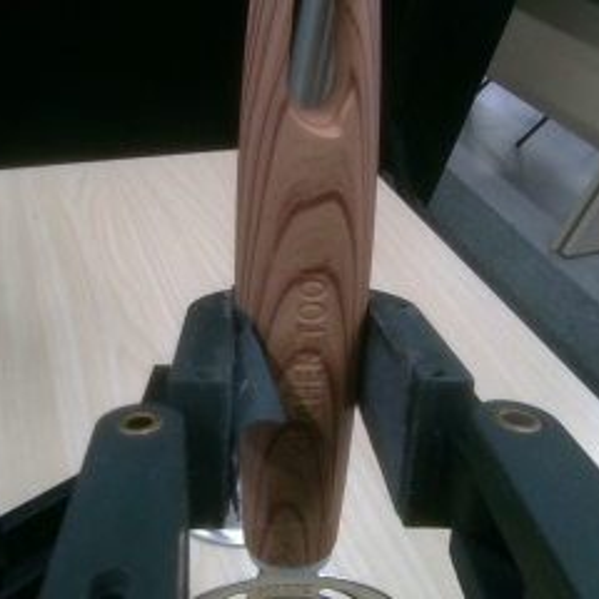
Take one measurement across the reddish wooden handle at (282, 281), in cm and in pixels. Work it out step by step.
Physical size ≈ 2.2 cm
Edge pixels: (237, 280), (367, 284)
Apparent size = √((367 − 237)² + (284 − 280)²) = 130 px
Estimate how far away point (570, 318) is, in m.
1.48
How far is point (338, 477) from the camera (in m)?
0.11
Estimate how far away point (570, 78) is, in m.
1.54
